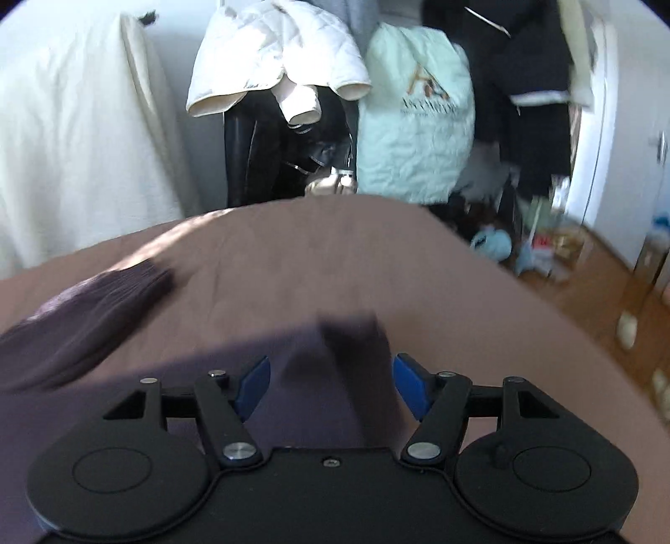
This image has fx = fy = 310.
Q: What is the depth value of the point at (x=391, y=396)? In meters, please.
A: Depth: 0.21 m.
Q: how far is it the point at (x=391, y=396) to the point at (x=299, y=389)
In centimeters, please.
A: They're about 7 cm apart.
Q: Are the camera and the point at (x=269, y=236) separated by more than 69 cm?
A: No
